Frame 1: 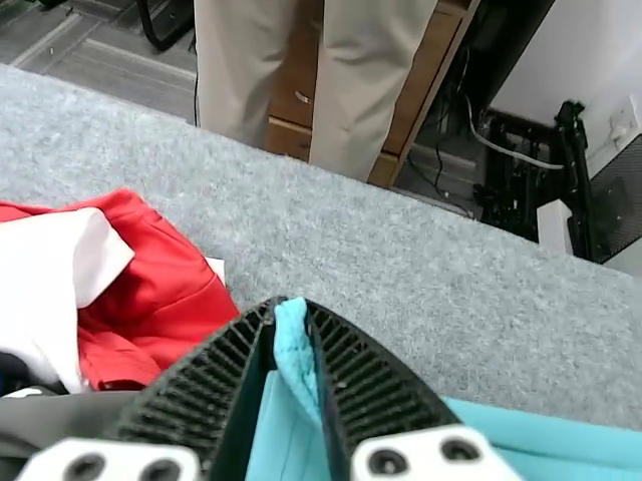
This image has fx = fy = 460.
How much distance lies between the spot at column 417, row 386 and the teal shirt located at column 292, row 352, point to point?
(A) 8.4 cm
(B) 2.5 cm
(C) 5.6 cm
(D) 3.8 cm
(D)
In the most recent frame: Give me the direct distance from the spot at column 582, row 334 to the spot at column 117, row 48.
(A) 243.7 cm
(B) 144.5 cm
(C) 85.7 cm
(B)
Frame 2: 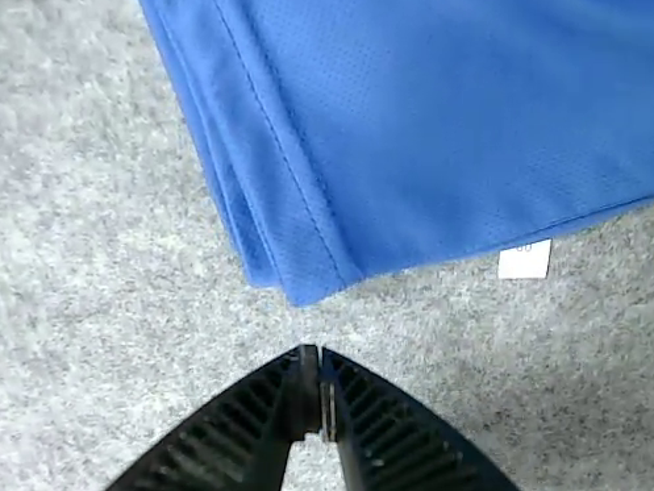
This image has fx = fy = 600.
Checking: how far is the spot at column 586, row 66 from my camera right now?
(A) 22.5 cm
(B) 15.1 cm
(B)
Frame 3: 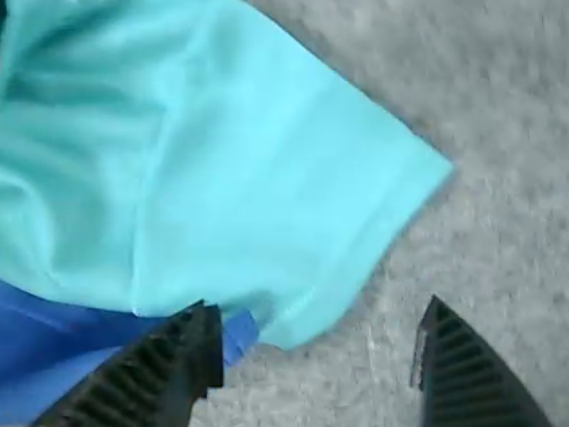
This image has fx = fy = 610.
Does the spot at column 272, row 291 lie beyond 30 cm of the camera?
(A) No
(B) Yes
(A)
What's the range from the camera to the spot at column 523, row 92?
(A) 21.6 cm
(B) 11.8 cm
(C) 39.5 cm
(A)
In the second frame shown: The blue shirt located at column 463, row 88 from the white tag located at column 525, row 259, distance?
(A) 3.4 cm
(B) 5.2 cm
(B)
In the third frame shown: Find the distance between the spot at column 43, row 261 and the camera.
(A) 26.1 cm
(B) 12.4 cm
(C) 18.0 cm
(C)
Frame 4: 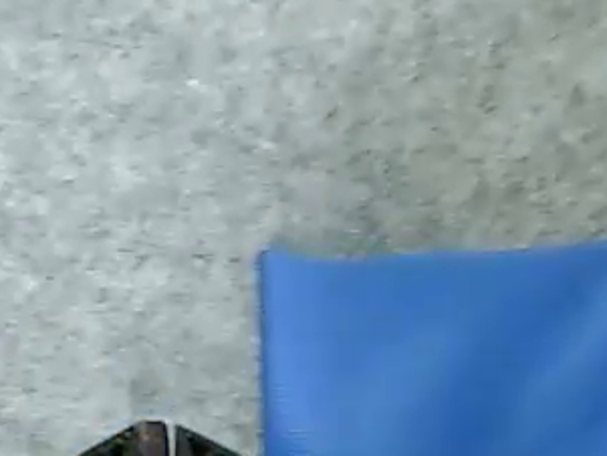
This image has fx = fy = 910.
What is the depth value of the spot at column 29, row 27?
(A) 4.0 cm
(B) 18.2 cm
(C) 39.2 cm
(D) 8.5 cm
(B)
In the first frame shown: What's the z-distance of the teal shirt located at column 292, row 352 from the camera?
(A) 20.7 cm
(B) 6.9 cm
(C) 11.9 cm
(C)
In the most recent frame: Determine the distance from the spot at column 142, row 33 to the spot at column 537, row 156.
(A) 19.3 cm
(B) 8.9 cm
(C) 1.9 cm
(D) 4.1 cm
(B)
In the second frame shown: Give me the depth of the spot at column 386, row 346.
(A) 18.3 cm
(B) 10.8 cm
(A)
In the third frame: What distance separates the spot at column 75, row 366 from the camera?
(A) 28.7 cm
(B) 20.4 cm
(B)
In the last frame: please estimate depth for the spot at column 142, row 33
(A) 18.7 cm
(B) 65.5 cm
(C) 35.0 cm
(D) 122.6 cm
(A)
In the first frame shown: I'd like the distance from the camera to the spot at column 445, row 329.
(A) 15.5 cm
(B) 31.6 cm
(B)
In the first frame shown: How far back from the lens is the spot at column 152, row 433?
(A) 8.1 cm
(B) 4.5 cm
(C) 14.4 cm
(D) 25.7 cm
(A)
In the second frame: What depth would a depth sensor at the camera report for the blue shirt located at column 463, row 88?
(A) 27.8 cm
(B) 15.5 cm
(B)
